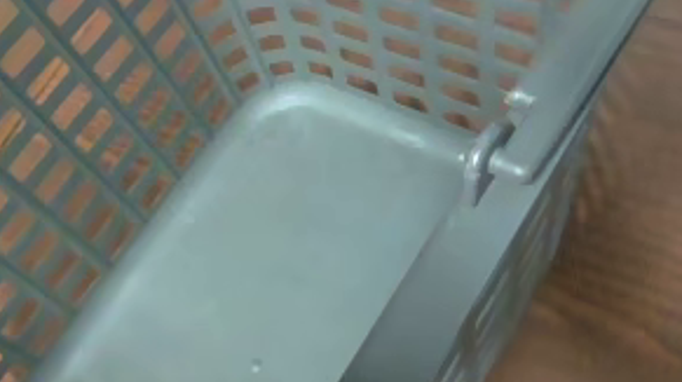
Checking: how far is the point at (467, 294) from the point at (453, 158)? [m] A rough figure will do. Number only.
0.30
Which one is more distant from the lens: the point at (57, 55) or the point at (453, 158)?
point at (453, 158)
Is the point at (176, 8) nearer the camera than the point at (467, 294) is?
Nope.
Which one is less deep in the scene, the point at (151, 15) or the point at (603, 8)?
point at (603, 8)
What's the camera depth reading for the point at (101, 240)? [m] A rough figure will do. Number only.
0.45
